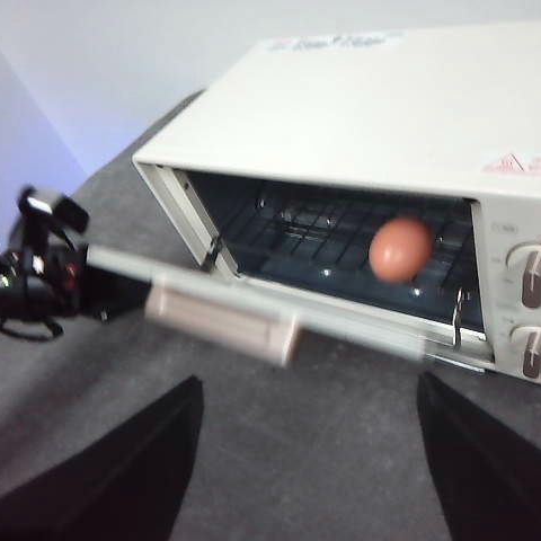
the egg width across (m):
0.050
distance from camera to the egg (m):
0.364
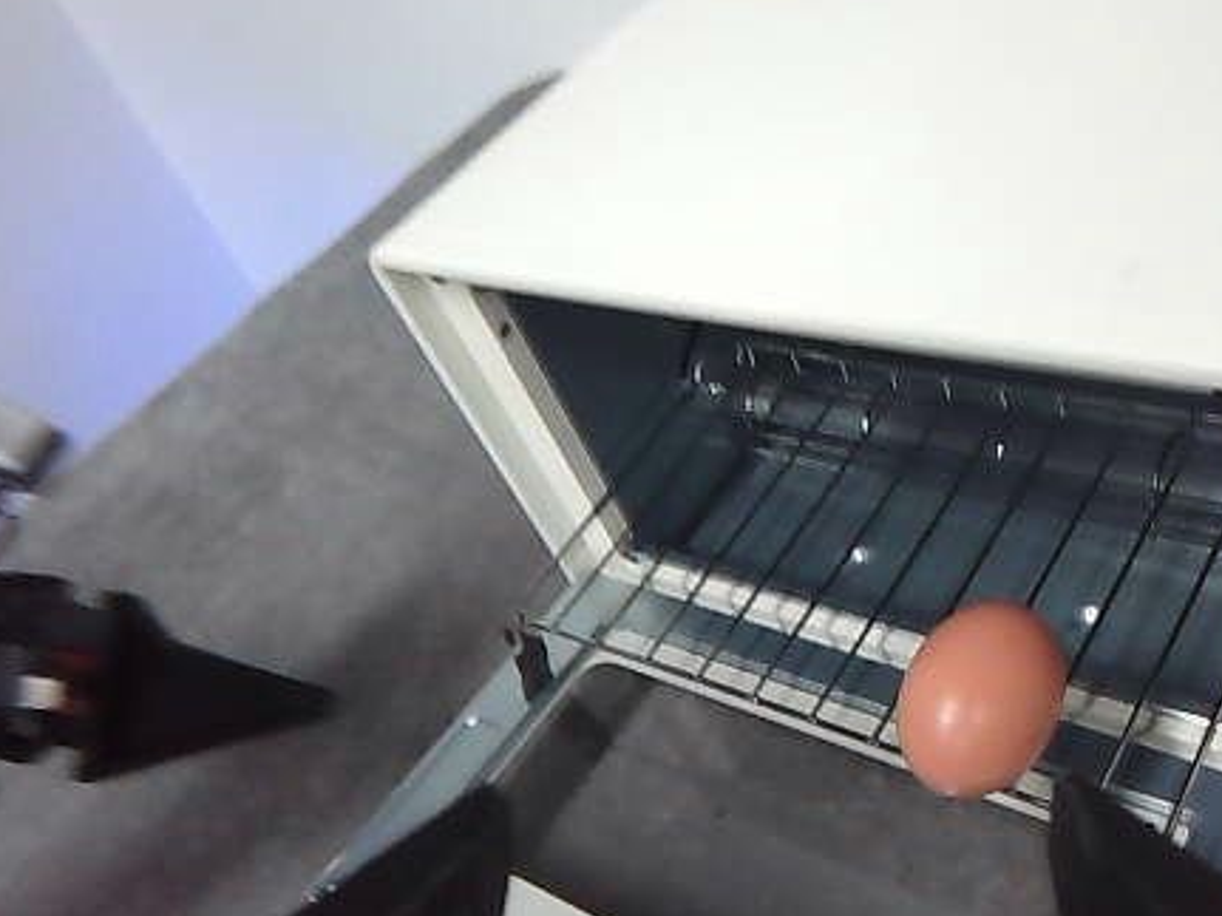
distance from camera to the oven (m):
0.326
